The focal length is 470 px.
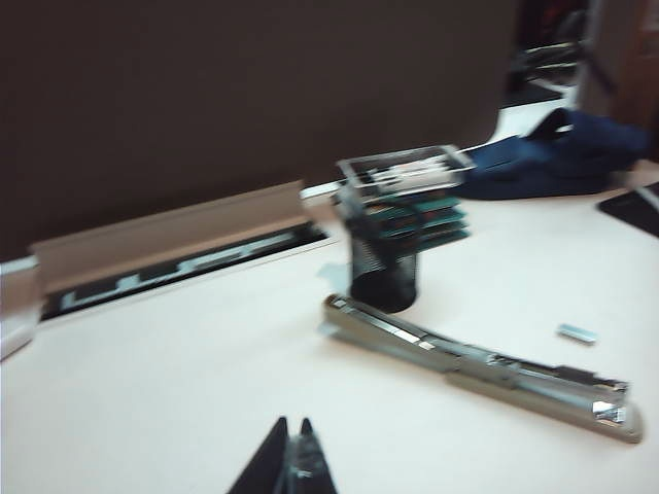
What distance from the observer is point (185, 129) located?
63.4cm

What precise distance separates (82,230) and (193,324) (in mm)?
244

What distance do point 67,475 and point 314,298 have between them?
11.28 inches

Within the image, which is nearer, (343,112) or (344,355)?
(344,355)

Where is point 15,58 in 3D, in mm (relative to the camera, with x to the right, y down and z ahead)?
(-357, -211, 516)

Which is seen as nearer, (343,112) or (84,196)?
(84,196)

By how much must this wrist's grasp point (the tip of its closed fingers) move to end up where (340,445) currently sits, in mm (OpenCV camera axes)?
(11, 124, 291)

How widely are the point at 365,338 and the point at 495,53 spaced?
595 millimetres

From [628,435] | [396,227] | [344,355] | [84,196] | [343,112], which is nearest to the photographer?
[628,435]

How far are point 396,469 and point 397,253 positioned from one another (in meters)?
0.21

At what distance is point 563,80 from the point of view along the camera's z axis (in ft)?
4.38

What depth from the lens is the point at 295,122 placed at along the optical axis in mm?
699

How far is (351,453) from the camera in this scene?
0.38m

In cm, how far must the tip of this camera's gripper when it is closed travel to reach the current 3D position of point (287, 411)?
34.2

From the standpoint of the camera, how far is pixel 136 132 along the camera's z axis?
0.61 metres

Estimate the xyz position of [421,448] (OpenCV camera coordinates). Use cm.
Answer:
(6.7, 16.2, 38.0)

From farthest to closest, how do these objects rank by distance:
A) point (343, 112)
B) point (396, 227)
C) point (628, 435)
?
point (343, 112), point (396, 227), point (628, 435)

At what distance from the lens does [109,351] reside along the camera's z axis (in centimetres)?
49.7

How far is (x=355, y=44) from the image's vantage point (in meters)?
0.68

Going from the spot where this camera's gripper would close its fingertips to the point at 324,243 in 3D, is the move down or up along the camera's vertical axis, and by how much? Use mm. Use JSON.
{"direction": "up", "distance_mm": 45}

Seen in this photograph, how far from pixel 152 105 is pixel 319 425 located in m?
0.45

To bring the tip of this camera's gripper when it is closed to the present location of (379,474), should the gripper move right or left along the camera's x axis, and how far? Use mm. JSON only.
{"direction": "right", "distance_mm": 41}

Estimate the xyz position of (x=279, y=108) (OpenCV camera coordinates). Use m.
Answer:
(-0.085, -0.203, 0.678)

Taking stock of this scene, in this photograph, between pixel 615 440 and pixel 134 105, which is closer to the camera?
pixel 615 440

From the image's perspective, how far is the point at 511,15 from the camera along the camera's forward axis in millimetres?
782

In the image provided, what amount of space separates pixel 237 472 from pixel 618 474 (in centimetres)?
29.1

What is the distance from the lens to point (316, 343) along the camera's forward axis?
19.21 inches
